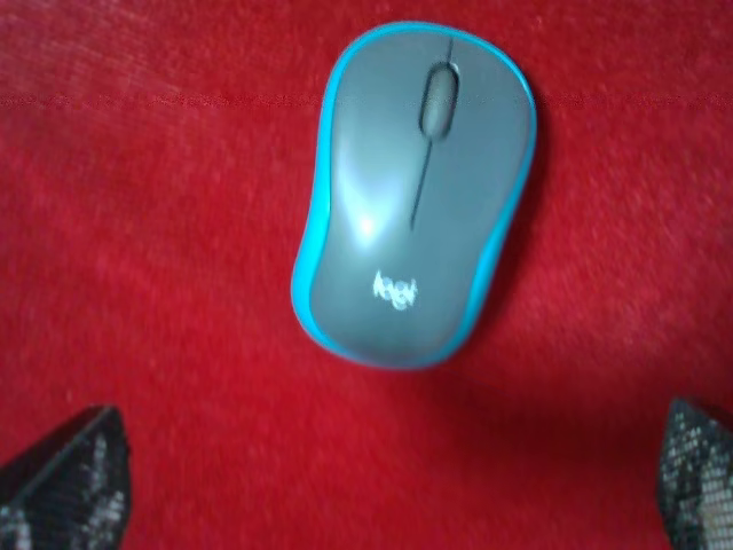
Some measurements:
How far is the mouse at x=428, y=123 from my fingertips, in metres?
0.093 metres.
